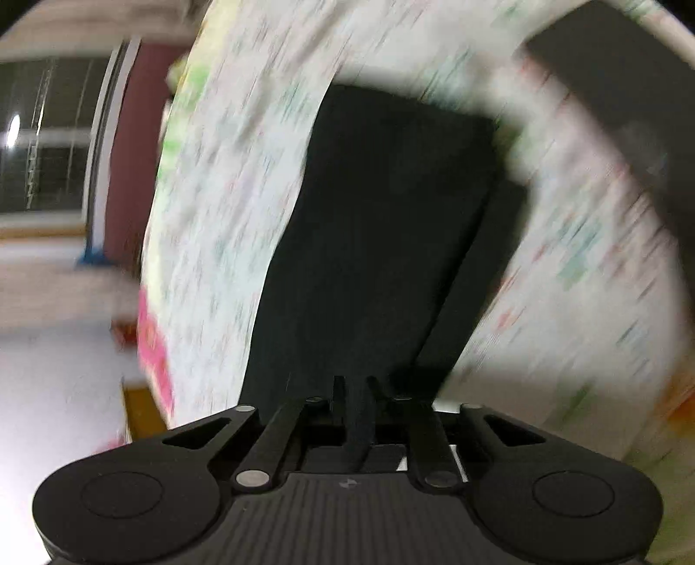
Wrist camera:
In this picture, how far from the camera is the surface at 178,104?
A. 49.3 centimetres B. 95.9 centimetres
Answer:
A
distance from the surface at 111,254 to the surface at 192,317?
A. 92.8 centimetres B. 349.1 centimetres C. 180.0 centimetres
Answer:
C
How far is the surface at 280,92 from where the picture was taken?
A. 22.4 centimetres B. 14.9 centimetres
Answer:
A
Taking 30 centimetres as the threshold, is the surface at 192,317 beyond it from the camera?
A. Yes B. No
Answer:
A
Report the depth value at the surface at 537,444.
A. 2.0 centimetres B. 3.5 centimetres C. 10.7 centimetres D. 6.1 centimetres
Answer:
D
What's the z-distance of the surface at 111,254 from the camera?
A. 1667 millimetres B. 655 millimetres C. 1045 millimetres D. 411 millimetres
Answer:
A
